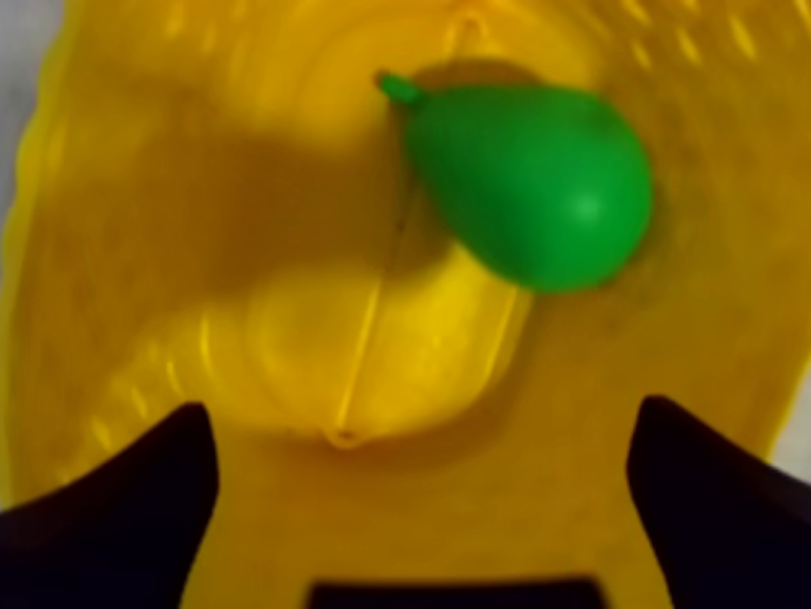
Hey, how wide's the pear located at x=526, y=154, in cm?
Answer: 7.0 cm
